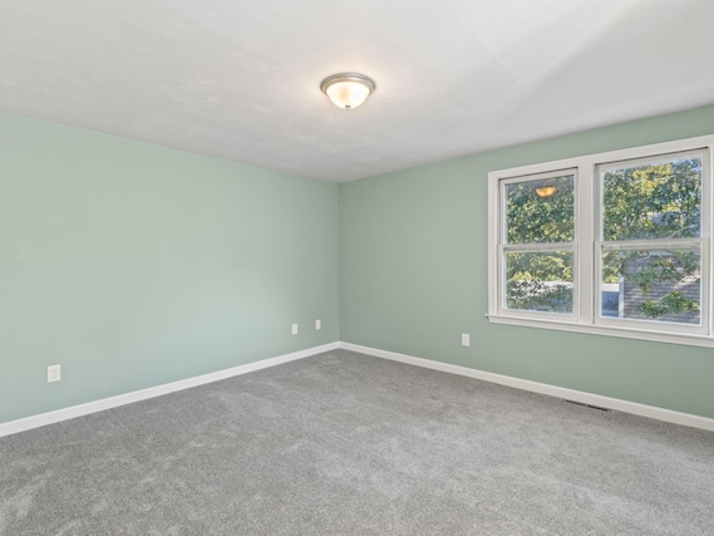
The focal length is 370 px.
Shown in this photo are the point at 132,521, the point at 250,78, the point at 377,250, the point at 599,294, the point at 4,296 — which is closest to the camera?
the point at 132,521

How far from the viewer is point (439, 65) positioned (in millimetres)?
2112

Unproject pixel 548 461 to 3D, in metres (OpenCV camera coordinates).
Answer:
(1.18, 1.19, 2.35)

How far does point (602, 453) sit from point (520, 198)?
2.27 metres

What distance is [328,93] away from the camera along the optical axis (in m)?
2.30

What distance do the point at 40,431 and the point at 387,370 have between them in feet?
10.0

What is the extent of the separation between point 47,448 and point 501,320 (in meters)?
3.80

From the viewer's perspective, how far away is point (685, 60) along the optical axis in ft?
6.99

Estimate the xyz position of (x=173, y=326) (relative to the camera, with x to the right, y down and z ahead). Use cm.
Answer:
(-177, 57, 357)

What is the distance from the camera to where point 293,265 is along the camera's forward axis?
4.67 meters

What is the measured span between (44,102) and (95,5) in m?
1.36

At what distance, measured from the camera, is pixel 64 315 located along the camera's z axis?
9.56ft

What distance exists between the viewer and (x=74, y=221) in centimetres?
296

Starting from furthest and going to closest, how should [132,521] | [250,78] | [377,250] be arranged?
[377,250] → [250,78] → [132,521]

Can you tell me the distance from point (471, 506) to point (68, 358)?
3094 mm

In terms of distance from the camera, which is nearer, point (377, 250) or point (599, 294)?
point (599, 294)

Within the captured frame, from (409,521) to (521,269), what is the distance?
2662 mm

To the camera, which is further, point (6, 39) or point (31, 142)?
point (31, 142)

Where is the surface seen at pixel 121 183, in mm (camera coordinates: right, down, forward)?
(-2059, -733, 3210)

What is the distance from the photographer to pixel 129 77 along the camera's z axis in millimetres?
2165

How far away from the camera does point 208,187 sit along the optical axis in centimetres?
382

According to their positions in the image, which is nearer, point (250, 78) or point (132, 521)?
point (132, 521)

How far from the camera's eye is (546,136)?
3.38 metres
